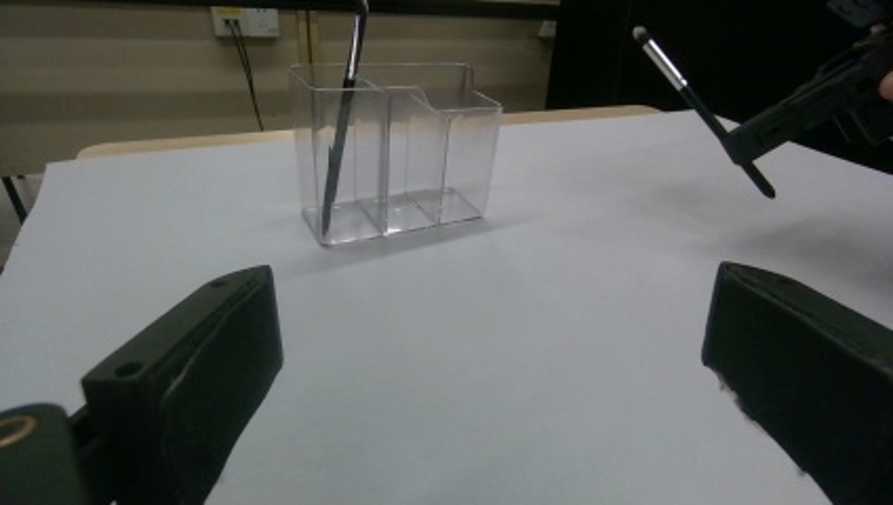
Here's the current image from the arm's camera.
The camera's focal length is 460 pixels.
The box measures 5 in across.
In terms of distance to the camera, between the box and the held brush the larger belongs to the held brush.
